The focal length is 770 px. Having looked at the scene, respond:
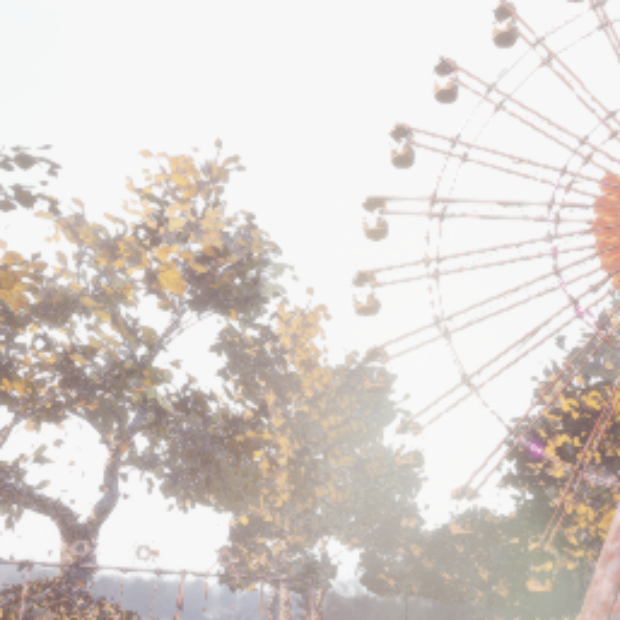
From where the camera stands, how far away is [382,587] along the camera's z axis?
67803mm

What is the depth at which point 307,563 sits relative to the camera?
7095 centimetres

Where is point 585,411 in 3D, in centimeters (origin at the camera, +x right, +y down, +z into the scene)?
(2038, 759, 5378)

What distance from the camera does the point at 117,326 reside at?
41.5 meters

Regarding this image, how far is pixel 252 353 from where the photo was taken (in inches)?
2988

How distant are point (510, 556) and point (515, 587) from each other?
101 inches

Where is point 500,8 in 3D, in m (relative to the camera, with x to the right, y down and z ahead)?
(13.61, -20.35, 54.96)

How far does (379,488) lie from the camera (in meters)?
73.6

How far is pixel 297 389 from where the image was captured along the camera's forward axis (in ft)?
231

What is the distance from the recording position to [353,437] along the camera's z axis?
71.6 m

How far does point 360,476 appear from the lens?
68.8 metres

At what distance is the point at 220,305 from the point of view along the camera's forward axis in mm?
55887

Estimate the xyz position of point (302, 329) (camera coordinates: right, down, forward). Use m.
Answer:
(-0.10, 2.43, 77.10)
